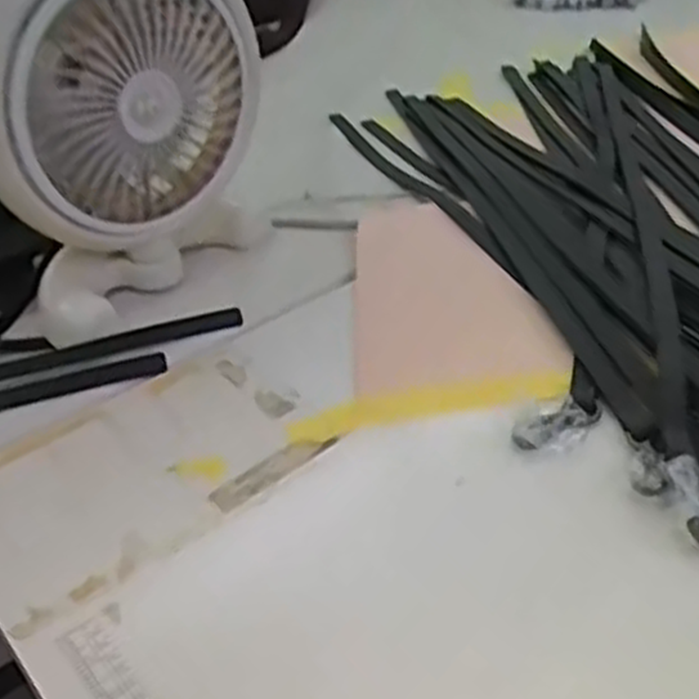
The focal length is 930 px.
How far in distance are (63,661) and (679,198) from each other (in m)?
0.55

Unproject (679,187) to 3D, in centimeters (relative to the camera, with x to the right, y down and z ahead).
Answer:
(26.7, -13.1, 75.1)

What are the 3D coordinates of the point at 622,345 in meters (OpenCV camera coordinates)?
(0.165, -0.002, 0.560)

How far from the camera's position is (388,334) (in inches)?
24.75

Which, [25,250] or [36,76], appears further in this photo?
[25,250]

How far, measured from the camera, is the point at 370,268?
0.71 meters

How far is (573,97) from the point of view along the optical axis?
0.98 m

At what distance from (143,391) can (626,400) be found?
0.31 m

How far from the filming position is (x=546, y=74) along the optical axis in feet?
3.50

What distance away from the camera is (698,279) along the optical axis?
1.937 feet

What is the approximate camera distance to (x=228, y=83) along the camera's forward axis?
0.72m

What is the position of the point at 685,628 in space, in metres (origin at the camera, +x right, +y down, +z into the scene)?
(0.150, 0.125, 0.407)

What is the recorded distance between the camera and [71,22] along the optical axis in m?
0.63

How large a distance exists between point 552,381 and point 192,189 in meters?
0.34

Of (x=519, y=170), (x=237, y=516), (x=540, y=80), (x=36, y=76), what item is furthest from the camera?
(x=540, y=80)

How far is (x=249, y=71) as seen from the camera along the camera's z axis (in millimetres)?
740

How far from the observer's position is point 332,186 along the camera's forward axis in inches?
34.70

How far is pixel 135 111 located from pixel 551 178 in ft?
1.17

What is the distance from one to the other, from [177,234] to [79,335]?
11.9 centimetres

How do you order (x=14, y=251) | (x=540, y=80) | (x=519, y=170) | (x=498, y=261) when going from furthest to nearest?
(x=540, y=80) → (x=519, y=170) → (x=14, y=251) → (x=498, y=261)

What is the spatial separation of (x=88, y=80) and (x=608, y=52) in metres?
0.67

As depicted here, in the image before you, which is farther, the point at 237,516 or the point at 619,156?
the point at 619,156

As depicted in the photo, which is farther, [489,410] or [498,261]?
[498,261]
